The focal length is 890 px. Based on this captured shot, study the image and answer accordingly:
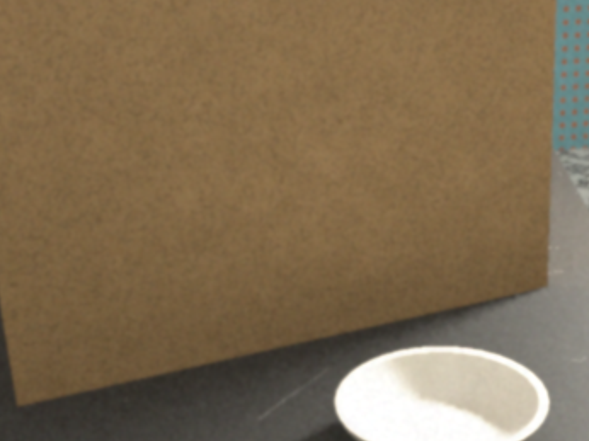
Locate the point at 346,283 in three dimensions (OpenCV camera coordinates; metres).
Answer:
(0.028, 0.034, 0.480)

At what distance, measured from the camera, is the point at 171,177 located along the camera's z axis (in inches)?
16.98

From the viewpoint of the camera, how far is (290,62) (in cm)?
43.4

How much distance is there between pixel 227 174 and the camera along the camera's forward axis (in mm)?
440

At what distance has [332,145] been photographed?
1.489ft

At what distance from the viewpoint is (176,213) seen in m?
0.44

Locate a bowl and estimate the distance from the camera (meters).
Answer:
(441,407), 0.399 meters

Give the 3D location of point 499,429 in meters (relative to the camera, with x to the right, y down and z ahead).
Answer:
(0.088, 0.090, 0.377)

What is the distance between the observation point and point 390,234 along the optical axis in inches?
18.91

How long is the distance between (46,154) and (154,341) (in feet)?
0.35

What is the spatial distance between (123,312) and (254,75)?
13.1 centimetres

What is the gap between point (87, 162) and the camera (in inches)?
16.39

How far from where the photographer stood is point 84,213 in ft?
1.39
